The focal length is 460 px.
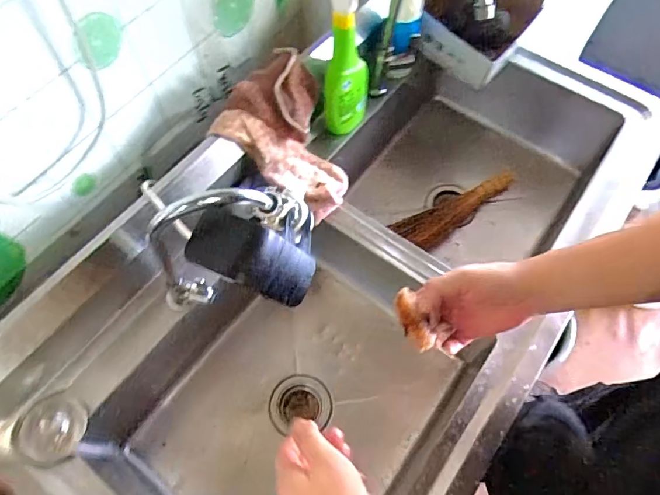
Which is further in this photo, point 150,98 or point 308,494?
point 150,98

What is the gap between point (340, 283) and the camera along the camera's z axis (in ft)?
3.035

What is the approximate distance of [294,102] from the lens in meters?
0.750

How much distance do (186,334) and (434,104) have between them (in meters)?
0.797

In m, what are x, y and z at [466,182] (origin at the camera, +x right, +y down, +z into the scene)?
(0.348, -0.165, 1.184)

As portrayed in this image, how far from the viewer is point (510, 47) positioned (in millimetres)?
941

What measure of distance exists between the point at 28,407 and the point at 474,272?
614 millimetres

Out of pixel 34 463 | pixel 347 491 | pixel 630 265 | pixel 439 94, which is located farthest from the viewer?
pixel 439 94

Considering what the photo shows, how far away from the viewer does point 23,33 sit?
0.520 m

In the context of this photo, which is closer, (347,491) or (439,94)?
(347,491)

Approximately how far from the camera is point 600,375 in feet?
4.796

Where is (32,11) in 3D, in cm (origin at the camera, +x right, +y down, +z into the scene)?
(-32.3, -25.6, 50.3)

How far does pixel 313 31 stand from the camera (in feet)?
2.952

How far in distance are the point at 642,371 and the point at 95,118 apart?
1627mm

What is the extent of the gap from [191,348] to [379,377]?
372 millimetres

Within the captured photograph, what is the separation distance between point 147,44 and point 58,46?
0.427ft

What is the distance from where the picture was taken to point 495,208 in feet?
3.563

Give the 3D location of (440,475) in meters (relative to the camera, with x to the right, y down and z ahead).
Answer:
(0.149, 0.308, 0.627)

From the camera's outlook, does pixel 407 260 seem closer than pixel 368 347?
Yes

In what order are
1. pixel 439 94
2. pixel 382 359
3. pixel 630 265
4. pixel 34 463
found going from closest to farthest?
pixel 630 265
pixel 34 463
pixel 382 359
pixel 439 94

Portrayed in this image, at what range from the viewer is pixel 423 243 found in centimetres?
98.6

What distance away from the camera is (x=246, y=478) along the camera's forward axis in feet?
3.119

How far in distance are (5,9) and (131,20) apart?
15.1cm
